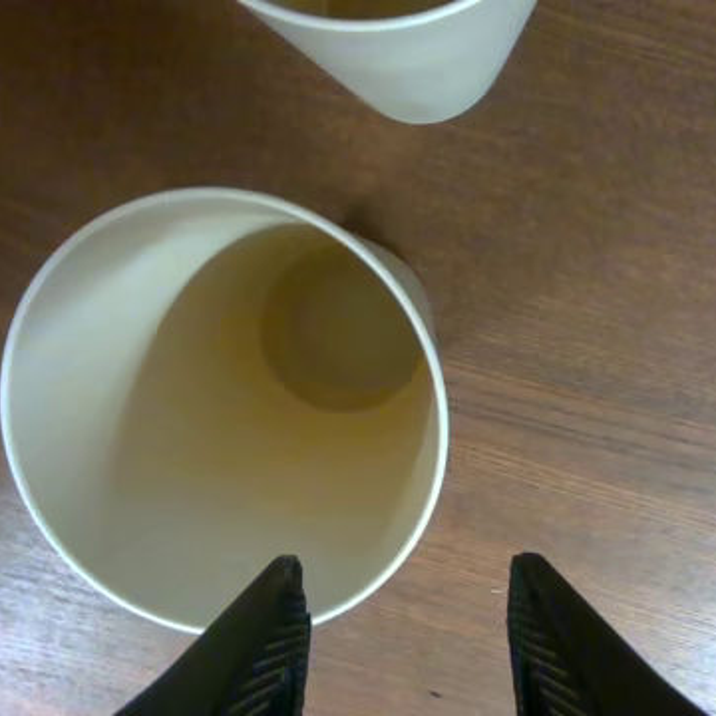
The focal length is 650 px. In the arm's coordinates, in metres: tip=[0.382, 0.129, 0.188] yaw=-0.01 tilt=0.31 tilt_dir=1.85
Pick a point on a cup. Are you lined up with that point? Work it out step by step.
Cup: pixel (209, 456)
Where the gripper would land: (451, 364)
Offset right in the picture ≈ -0.070 m
Offset up in the picture ≈ -0.013 m
Picture right, in the arm's axes = (cos(yaw), sin(yaw)) = (cos(-0.01), sin(-0.01)) = (1.000, -0.010)
Picture up, in the arm's axes = (-sin(yaw), cos(yaw)) = (0.010, 1.000)
Move = offset right × picture right + offset up × picture up = -0.070 × (1.000, -0.010) + (-0.013) × (0.010, 1.000) = (-0.070, -0.012) m
Target = tip + move = (0.382, 0.129) + (-0.070, -0.012) = (0.312, 0.117) m
Distance to move = √((-0.070)² + (-0.012)²) = 0.071 m
Lined up (within 0.02 m)? 0.071 ≥ 0.02, so no
